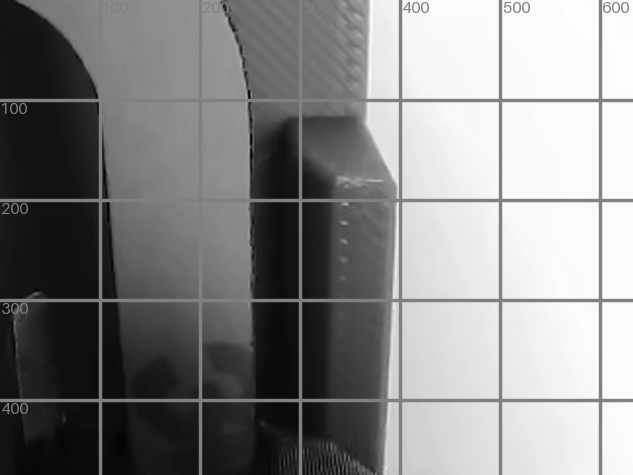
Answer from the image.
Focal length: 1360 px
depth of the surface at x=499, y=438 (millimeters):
218
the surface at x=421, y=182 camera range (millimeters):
201
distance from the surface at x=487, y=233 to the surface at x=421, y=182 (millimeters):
14
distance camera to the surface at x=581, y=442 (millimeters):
220
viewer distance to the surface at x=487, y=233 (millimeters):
205
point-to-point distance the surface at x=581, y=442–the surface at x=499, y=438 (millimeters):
15
